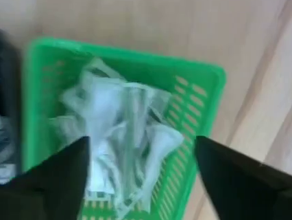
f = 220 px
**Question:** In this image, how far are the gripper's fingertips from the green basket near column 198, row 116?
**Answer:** 54 mm

